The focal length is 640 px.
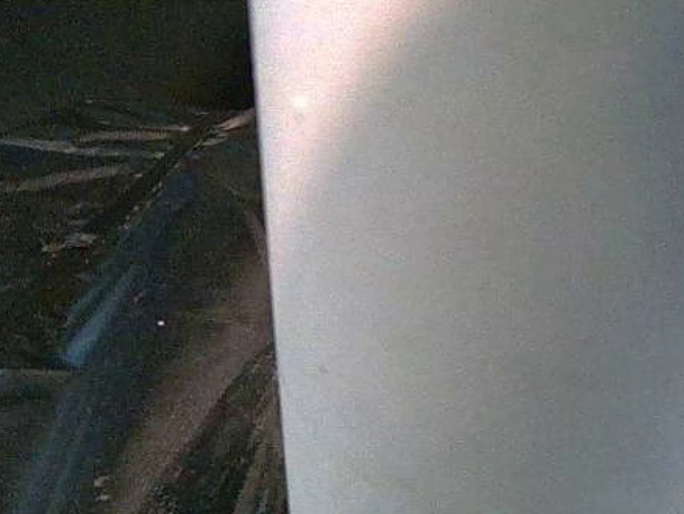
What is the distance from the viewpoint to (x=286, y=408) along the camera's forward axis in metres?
0.061

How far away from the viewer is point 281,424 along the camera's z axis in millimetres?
63

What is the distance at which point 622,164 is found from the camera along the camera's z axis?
0.046 metres

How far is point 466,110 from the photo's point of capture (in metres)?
0.046

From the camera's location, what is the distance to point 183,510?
0.196 feet

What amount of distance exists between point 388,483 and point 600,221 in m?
0.028

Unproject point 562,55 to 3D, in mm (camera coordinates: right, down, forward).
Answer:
(16, -14, 44)

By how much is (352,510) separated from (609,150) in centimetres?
3.7

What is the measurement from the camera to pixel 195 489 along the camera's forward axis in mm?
62

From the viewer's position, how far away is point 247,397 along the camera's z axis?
7.2cm

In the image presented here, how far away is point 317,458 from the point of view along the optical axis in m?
0.057

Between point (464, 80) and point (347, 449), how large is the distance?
32mm

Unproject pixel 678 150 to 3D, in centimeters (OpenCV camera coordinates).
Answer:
(2.5, -0.8, 4.5)

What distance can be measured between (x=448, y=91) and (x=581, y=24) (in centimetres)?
1.0

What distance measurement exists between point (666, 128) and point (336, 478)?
0.039m

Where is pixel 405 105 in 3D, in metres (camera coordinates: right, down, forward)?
(0.005, -0.011, 0.048)

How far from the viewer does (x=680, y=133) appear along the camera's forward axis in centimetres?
4.5
